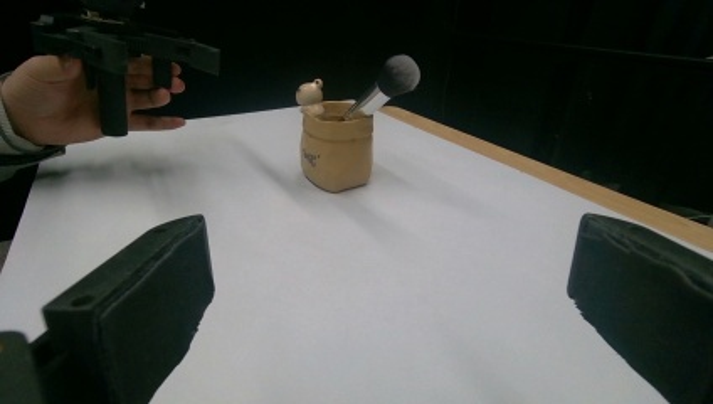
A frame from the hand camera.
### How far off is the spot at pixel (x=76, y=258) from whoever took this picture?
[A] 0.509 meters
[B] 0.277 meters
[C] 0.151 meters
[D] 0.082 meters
B

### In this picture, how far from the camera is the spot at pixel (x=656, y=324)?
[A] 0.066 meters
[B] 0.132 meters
A

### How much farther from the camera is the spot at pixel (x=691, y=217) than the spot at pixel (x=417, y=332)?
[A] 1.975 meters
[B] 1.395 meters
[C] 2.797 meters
B

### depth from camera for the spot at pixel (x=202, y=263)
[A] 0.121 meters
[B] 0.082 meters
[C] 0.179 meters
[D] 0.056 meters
B

